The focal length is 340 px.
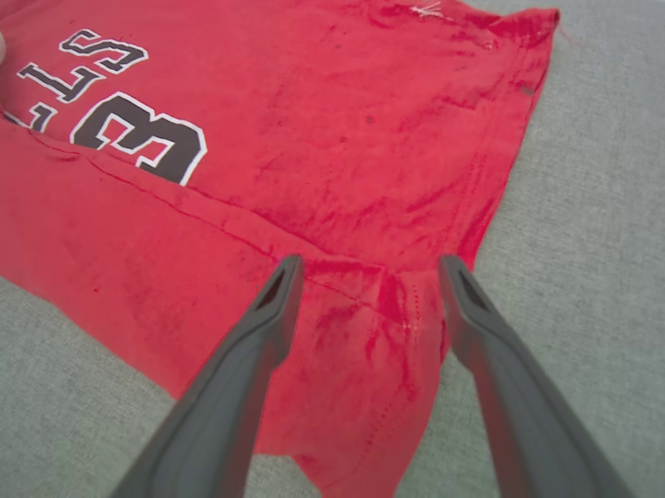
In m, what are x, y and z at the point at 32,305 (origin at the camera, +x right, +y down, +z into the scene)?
(-0.140, 0.026, 0.166)

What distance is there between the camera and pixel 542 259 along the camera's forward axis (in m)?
0.139

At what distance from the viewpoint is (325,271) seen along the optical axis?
142 mm

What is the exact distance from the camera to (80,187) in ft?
0.575

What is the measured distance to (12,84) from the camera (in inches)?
8.77

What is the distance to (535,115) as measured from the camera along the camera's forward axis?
0.167 metres

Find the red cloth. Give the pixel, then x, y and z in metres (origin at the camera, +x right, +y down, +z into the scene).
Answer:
(341, 139), at (0.005, -0.056, 0.172)

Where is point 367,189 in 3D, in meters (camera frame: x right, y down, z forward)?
(0.016, -0.029, 0.157)

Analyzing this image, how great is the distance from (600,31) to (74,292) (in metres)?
0.328

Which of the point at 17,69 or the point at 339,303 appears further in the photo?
the point at 17,69

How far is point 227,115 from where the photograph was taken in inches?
7.30

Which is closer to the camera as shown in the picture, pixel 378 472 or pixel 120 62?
pixel 378 472

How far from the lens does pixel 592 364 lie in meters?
0.123

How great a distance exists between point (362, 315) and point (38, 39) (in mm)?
296

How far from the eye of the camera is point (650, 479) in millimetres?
108

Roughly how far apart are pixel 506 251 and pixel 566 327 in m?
0.039

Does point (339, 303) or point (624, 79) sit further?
point (624, 79)

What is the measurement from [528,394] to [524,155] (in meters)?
0.136
